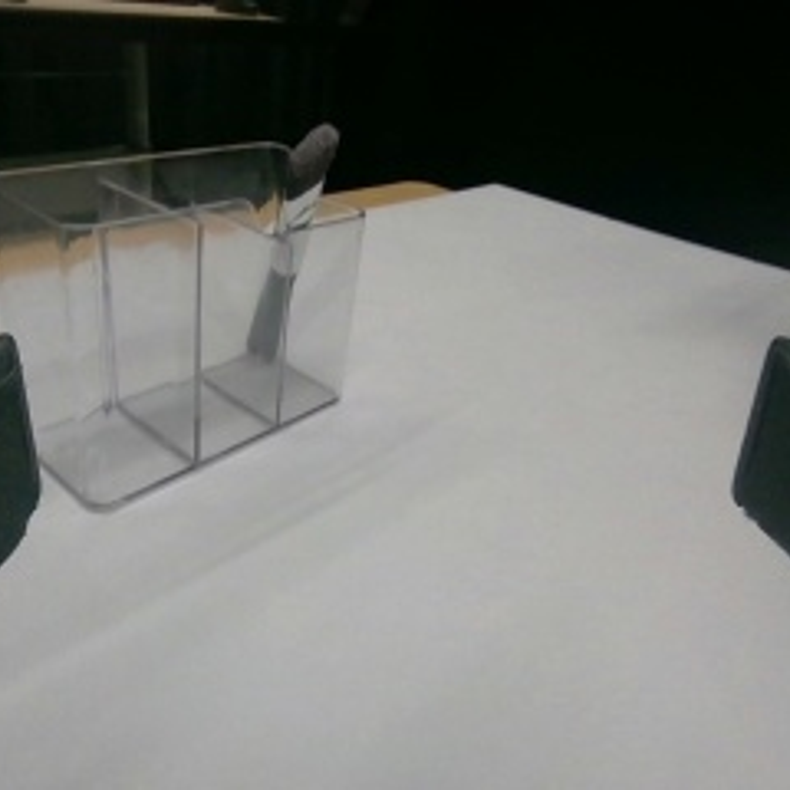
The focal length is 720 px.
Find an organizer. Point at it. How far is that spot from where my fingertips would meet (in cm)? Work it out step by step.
Where the fingertips would meet: at (367, 364), depth: about 10.8 cm
Organizer: at (179, 304), depth: about 23.0 cm
Ahead = object depth - fingertip depth = 23.0 - 10.8 = 12.2 cm
Right of the fingertips: about -5.5 cm
Down from the fingertips: about -2.5 cm
Distance = sqrt(ahead^2 + right^2 + down^2) = sqrt(12.2^2 + (-5.5)^2 + (-2.5)^2) = 13.6 cm
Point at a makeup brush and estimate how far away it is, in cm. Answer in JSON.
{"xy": [297, 195], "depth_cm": 30.2}
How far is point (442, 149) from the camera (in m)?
1.39
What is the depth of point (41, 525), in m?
0.24
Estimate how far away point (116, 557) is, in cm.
22.8
